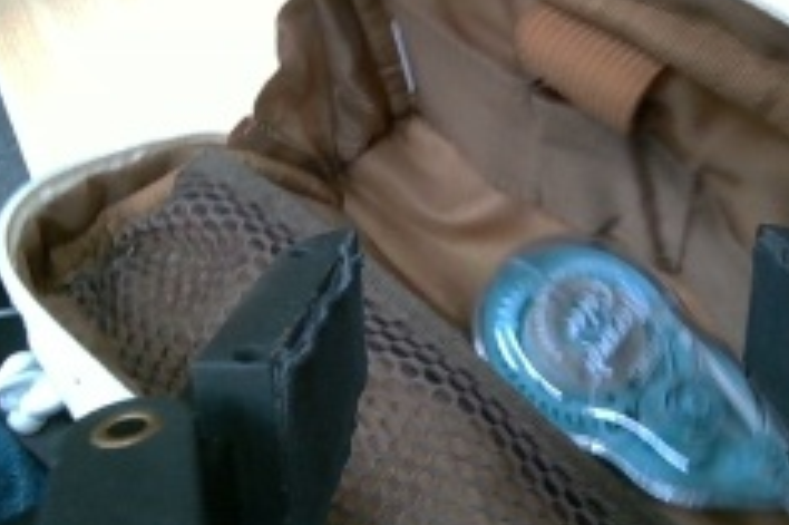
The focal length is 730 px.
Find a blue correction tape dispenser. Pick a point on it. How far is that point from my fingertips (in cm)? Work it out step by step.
Where the fingertips would meet: at (554, 269), depth ≈ 11.2 cm
Blue correction tape dispenser: at (590, 339), depth ≈ 17.2 cm
Ahead = object depth − fingertip depth = 17.2 − 11.2 = 6.0 cm
Right of the fingertips ≈ 1.3 cm
Down from the fingertips ≈ 2.0 cm
Total distance = √(ahead² + right² + down²) = √(6.0² + 1.3² + 2.0²) = 6.5 cm
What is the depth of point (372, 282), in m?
0.150
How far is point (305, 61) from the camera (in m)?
0.179
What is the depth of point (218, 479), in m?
0.068
